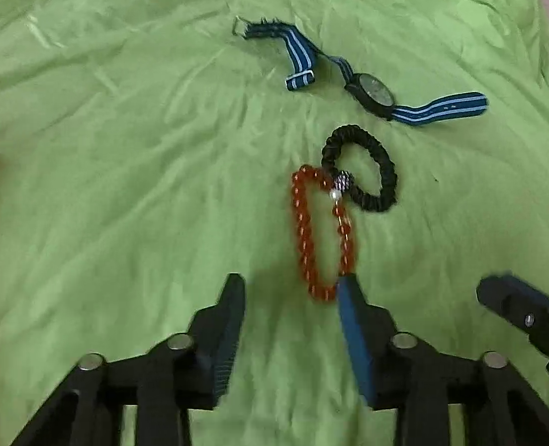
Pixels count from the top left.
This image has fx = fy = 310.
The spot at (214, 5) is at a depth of 8.9 inches.
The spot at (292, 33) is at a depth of 8.1 inches.
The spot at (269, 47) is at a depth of 8.4 inches.
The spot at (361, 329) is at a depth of 3.4 inches.
